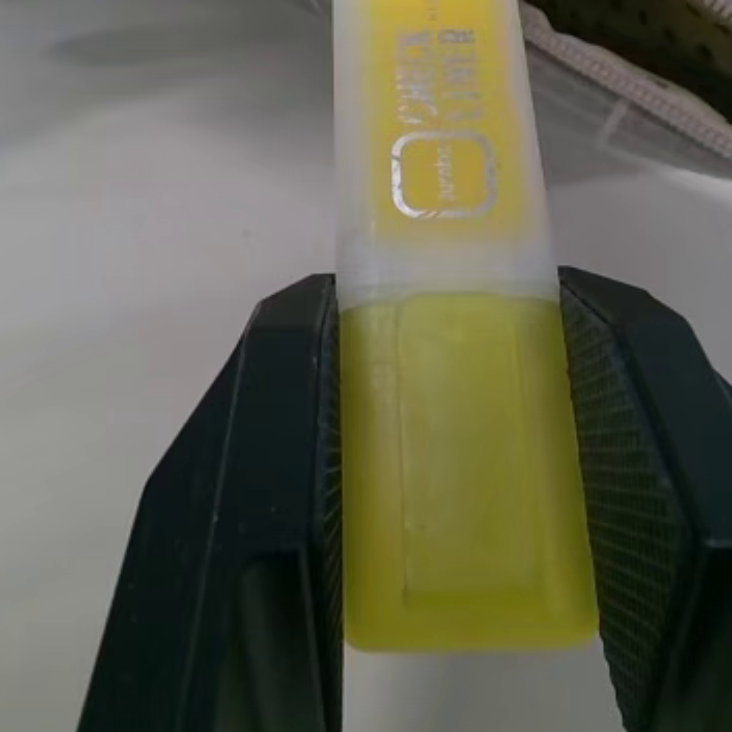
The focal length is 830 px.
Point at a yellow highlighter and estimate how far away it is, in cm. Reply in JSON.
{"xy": [465, 527], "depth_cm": 7.8}
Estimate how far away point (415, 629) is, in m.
0.08
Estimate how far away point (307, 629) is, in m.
0.06
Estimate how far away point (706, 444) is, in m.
0.06
